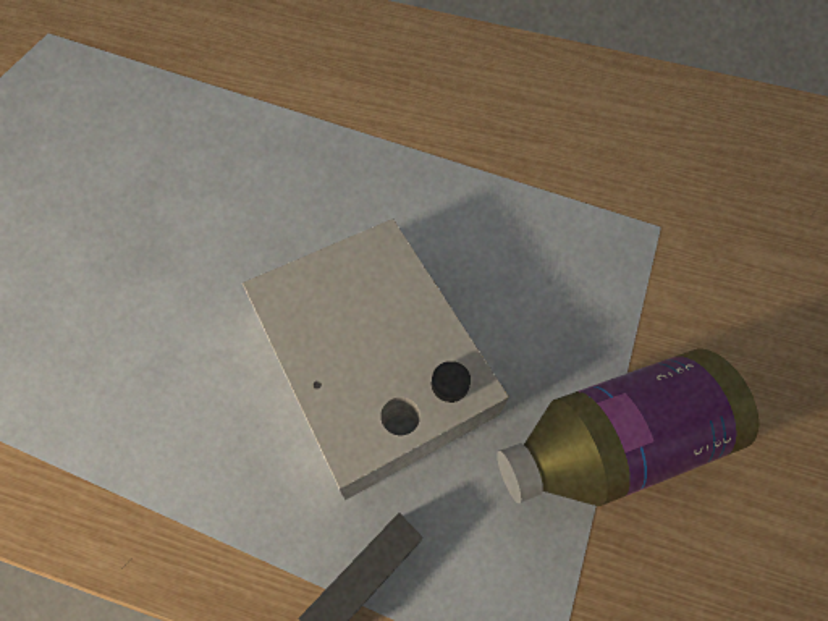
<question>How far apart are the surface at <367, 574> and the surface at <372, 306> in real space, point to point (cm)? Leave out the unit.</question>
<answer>15.4</answer>
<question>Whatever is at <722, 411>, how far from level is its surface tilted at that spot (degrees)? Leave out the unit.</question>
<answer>20</answer>
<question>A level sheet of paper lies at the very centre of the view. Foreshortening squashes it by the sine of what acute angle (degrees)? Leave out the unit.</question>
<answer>63</answer>
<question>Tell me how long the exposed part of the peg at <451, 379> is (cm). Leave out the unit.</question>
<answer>0.8</answer>
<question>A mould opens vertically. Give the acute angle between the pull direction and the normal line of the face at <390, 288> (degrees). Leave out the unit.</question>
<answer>0</answer>
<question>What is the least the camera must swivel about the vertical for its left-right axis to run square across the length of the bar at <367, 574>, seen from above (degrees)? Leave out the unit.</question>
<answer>42</answer>
